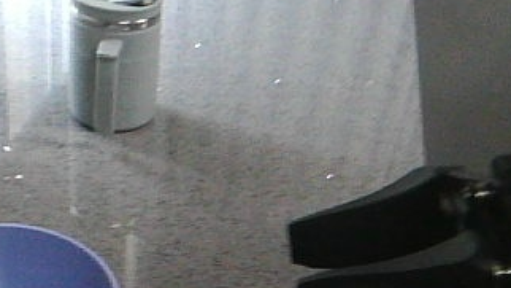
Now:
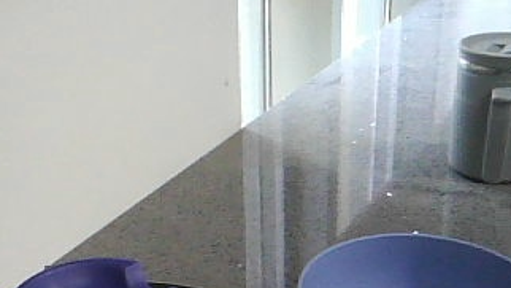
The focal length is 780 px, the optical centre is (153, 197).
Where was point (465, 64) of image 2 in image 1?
[76, 12]
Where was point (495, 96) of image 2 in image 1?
[100, 51]
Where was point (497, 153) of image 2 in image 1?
[111, 105]
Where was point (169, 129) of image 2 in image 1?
out of view
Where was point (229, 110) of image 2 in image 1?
out of view
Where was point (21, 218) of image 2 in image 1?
out of view
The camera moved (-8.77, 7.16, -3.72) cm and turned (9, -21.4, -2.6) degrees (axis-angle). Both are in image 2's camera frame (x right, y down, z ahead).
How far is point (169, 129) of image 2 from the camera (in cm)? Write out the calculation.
Same point in image 1: out of view, so can't triangulate
Estimated depth ≈ 77.8 cm
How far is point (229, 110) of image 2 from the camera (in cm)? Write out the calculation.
Same point in image 1: out of view, so can't triangulate
Estimated depth ≈ 87.9 cm
